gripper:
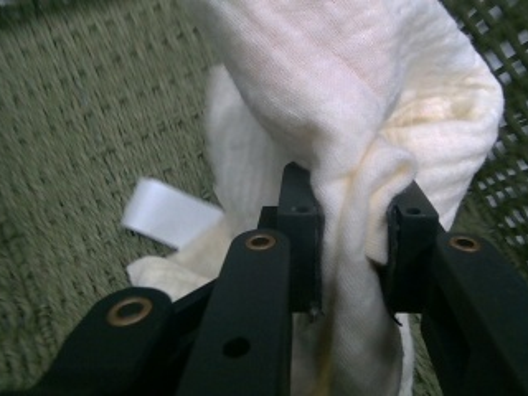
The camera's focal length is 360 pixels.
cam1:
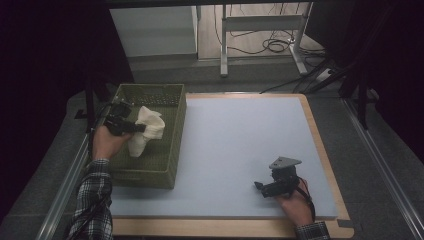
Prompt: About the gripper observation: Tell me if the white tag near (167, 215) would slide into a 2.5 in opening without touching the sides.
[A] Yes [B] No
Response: [A] Yes

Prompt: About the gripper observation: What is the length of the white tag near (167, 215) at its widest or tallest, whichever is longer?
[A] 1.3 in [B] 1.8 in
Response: [B] 1.8 in

